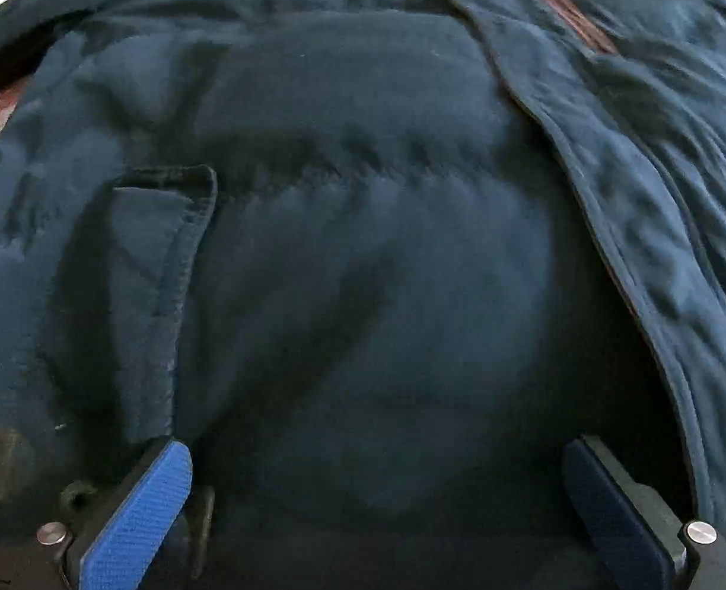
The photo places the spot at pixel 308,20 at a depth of 17 cm.
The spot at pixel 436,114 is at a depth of 13 cm.
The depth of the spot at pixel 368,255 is 11 cm.
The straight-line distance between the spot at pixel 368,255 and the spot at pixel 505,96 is 10 cm.
